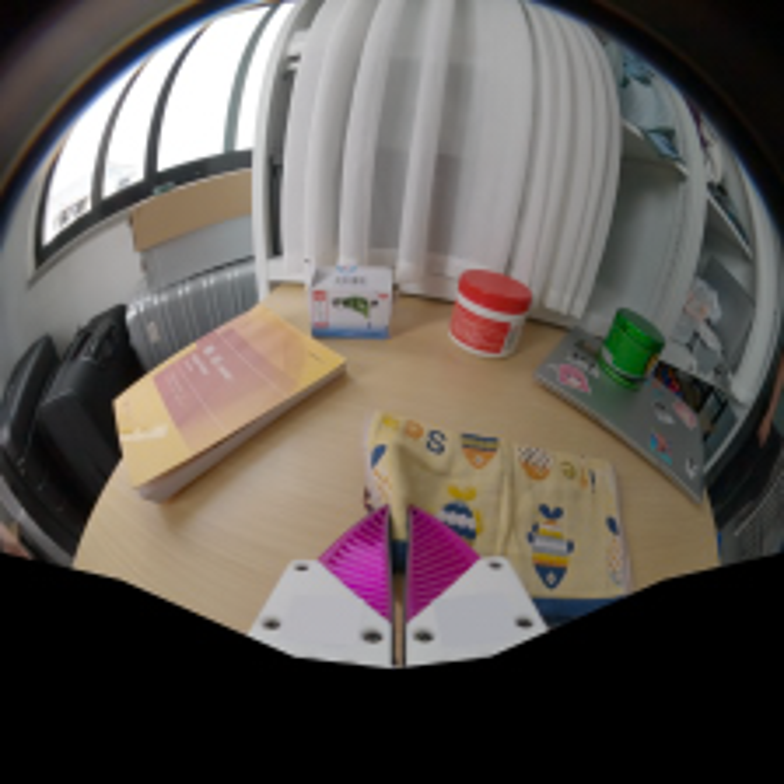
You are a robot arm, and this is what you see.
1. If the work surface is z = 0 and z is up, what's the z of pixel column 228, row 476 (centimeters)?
roughly 0.0 centimetres
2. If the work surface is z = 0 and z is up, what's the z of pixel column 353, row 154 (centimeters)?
roughly 23.0 centimetres
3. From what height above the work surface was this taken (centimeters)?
roughly 21.1 centimetres
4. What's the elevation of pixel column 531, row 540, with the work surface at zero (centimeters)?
roughly 1.6 centimetres
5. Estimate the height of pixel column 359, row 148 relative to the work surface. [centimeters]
roughly 24.0 centimetres
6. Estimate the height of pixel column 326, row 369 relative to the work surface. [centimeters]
roughly 2.4 centimetres
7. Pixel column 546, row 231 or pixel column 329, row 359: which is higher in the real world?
pixel column 546, row 231
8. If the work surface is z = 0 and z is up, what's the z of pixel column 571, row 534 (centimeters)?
roughly 1.7 centimetres
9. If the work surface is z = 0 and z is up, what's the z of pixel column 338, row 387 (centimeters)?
roughly 0.0 centimetres
